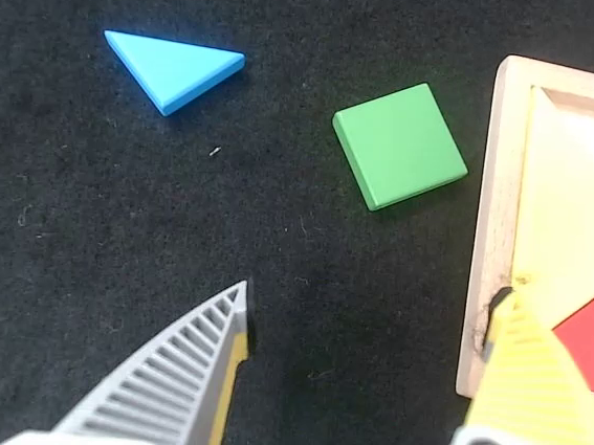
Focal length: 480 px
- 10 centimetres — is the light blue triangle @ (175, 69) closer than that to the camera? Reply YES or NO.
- NO
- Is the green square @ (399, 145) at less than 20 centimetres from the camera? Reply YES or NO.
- YES
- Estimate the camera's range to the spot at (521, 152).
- approximately 17.0 centimetres
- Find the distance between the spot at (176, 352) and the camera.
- approximately 9.5 centimetres
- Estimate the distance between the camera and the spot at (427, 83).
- approximately 17.5 centimetres
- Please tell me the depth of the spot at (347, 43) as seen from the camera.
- approximately 17.4 centimetres
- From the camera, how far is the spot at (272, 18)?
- approximately 17.3 centimetres
